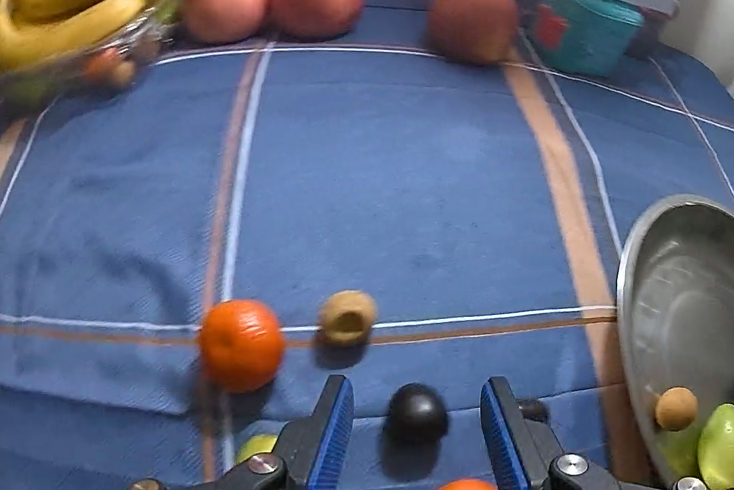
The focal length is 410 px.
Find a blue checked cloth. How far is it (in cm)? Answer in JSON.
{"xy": [373, 182], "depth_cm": 22.9}
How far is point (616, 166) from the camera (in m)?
0.274
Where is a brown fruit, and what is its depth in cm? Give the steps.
Position in the image: (347, 317)
Endpoints: (318, 318), (376, 318)
Span in the image = 376 - 318 = 58 px
Physical span ~ 2.6 cm
Distance from the camera = focal length * physical span / span in the image = 410 * 2.6 / 58 = 18.4 cm
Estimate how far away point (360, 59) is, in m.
0.279
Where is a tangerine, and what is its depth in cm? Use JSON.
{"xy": [240, 344], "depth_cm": 15.0}
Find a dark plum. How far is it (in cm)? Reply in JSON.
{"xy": [416, 414], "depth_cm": 16.3}
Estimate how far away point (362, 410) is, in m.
0.176
